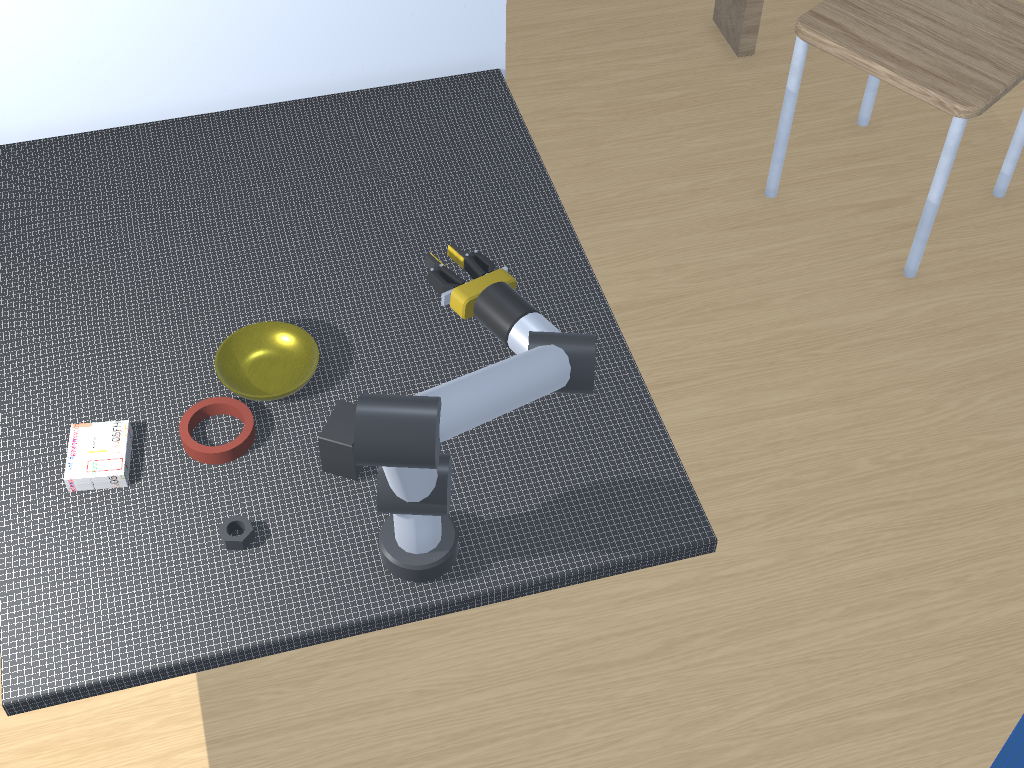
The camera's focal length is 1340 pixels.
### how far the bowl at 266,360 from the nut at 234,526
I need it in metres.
approximately 0.29m

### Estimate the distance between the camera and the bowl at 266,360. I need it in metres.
approximately 1.92m

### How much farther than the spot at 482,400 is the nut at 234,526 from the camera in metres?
approximately 0.25m

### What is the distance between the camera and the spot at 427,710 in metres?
approximately 2.24m

